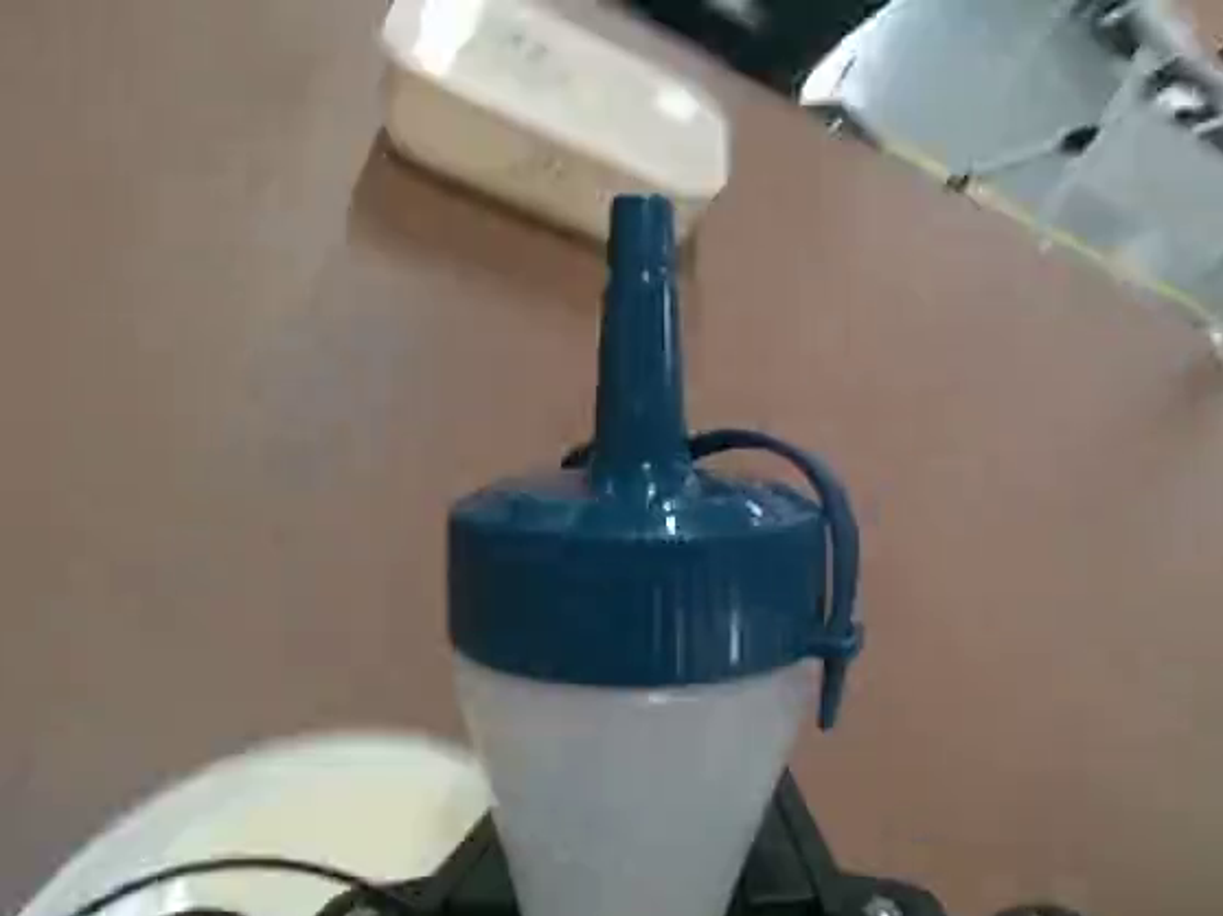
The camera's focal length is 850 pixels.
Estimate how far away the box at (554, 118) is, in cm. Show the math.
Physical span ≈ 18.8 cm
Endpoints: (383, 42), (719, 191)
Span in the image = √((719 − 383)² + (191 − 42)²) = 368 px
Depth = focal length × physical span ÷ span in the image = 850 × 18.8 ÷ 368 = 43.4 cm
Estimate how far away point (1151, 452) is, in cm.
70.9
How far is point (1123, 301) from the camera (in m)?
0.87
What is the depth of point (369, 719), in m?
0.30
